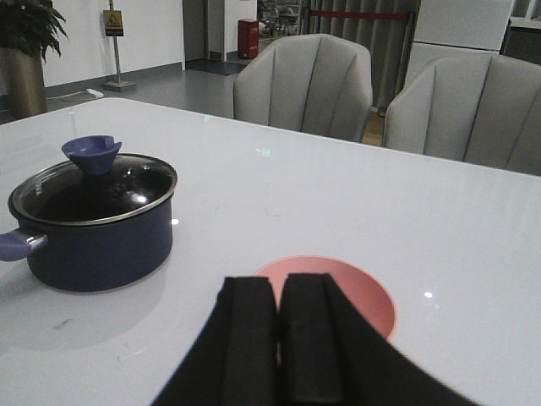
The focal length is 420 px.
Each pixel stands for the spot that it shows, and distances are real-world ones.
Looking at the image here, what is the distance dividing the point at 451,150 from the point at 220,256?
0.983 meters

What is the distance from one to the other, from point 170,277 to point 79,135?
542mm

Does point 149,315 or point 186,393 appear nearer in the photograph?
point 186,393

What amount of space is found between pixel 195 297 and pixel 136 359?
0.303ft

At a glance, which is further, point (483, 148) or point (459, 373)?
point (483, 148)

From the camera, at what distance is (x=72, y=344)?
381 mm

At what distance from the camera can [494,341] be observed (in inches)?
16.38

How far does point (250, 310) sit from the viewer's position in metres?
0.096

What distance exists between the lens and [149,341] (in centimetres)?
38.9

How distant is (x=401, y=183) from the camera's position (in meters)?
0.745

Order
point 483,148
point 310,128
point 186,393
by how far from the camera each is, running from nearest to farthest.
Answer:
point 186,393, point 483,148, point 310,128

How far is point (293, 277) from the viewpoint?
11.0 cm

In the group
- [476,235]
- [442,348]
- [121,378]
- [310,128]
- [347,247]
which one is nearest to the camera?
[121,378]

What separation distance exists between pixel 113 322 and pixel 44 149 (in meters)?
0.526

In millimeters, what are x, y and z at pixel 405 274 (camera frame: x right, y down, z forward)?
(166, 98, 506)

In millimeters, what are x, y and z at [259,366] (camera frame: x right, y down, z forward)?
(-2, 33, 79)

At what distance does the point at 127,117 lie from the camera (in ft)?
3.289

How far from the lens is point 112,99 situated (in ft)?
3.743

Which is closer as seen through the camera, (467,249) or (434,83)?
(467,249)

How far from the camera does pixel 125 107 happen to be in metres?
1.074

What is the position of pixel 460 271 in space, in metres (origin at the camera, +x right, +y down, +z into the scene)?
(0.238, 0.096, 0.520)

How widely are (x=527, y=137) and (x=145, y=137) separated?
0.987 metres

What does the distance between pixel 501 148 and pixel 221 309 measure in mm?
1285
